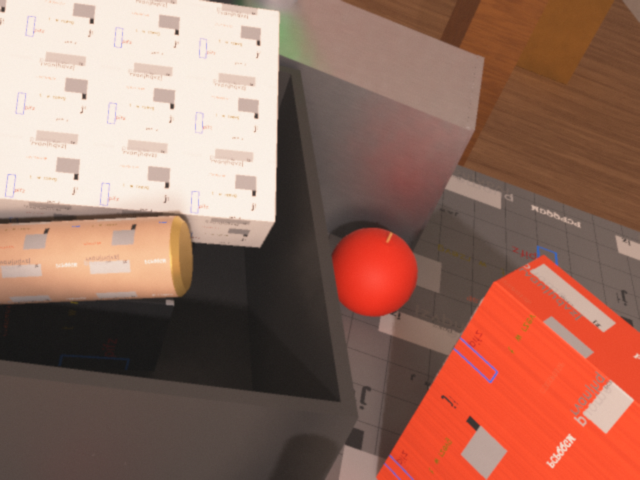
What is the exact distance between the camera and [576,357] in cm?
52.7

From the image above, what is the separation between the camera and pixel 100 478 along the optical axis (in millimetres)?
507

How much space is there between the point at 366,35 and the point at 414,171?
15.4cm

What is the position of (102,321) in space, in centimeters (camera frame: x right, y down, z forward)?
(-15.8, 5.9, 64.1)

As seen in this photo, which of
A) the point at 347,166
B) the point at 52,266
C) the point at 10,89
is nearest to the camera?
the point at 52,266

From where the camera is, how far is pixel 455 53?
0.919 m

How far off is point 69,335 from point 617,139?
3.050m

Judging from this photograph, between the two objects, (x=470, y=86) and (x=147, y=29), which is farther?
(x=470, y=86)

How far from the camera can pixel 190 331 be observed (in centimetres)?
73.4

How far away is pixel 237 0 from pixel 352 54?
124 mm

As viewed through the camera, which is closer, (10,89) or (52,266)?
(52,266)

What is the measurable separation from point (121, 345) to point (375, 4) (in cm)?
314.3

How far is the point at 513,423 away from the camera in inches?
22.60

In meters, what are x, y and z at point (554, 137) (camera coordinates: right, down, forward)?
(0.851, -0.372, 3.203)

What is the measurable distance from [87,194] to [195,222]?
7.8 cm

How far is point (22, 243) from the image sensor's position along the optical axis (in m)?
0.561

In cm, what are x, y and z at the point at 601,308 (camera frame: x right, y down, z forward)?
(18.1, 4.4, 56.7)

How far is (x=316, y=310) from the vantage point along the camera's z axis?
575 mm

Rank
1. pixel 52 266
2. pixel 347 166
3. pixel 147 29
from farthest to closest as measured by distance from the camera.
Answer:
1. pixel 347 166
2. pixel 147 29
3. pixel 52 266

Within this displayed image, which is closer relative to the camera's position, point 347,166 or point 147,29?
point 147,29

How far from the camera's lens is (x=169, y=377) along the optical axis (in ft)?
2.265

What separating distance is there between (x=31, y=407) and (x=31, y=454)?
41 mm

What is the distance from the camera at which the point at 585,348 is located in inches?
20.90
